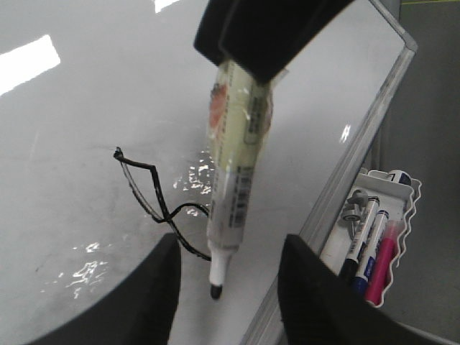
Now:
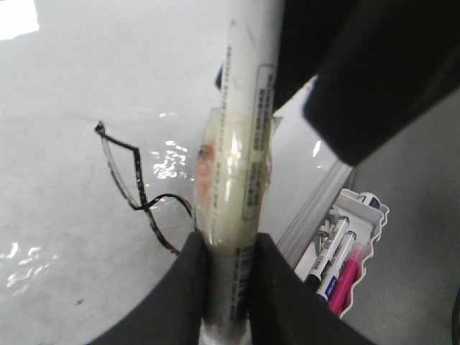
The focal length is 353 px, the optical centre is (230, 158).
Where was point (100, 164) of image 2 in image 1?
[123, 186]
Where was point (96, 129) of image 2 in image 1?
[115, 155]
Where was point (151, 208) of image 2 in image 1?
[173, 219]
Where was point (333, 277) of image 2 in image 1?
[370, 257]
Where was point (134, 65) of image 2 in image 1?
[140, 90]
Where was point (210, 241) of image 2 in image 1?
moved
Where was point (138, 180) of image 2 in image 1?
[158, 195]
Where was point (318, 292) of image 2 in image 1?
[357, 274]
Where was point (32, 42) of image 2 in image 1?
[47, 87]
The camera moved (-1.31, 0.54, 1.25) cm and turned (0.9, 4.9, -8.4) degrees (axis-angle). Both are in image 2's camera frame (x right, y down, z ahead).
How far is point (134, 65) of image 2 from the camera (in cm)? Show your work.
Same point in image 1: (140, 90)
Lens distortion: small
Without the rotation = (140, 90) rotated by (-0.9, -4.9, 8.4) degrees = (118, 79)
Parallax in x = 118 − 134 = -16 px
Pixels from centre = 118 − 230 = -112 px
Depth = (focal length × move right − pixels from centre × move ahead) / parallax = (353 × (-1.31) − (-112) × 1.25) / (-16) = (-462.43 − (-140)) / (-16) = -322.43 / (-16) = 20.2 cm
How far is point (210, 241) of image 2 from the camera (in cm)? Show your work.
Same point in image 1: it moved, so can't triangulate
Estimated depth ≈ 9.9 cm
